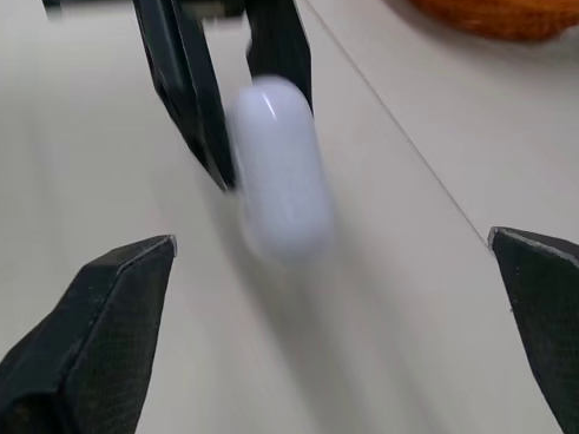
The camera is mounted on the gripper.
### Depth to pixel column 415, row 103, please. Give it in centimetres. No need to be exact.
36

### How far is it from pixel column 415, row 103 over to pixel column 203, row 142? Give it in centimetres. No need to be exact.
27

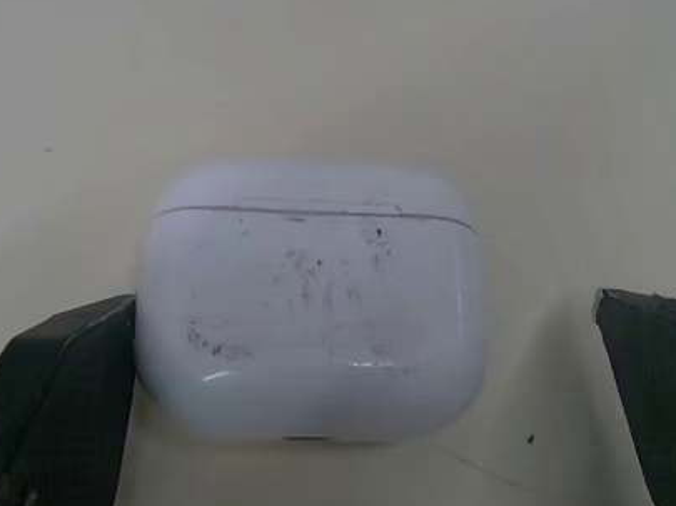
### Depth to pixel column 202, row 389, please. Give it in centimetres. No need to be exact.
8

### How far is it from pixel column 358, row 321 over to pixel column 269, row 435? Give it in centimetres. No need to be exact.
2

